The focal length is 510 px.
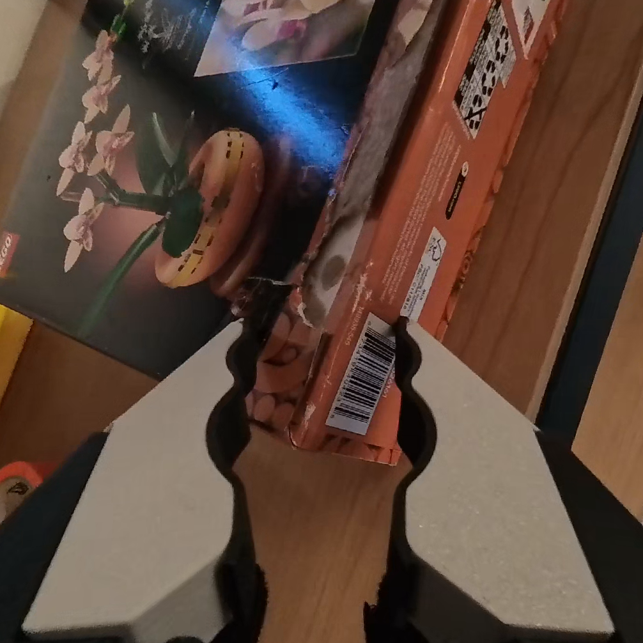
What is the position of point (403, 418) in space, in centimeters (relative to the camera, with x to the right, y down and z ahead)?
(1.8, 2.1, 10.7)

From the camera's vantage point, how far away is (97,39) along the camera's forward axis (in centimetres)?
28.8

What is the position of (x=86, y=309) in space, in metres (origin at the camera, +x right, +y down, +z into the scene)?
(-0.096, -0.003, 0.215)

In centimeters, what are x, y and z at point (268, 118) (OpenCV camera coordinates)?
(-1.7, -6.7, 18.3)

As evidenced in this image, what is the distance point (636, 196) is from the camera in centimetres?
18.7

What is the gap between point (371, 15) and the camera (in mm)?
167

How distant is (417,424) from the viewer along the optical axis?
0.10 m

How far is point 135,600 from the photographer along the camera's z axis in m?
0.06

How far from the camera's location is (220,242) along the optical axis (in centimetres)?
17.8

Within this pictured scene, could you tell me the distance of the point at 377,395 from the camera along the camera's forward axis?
15.4 cm

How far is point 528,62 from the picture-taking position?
0.18 metres

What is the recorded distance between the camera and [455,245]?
0.17 meters
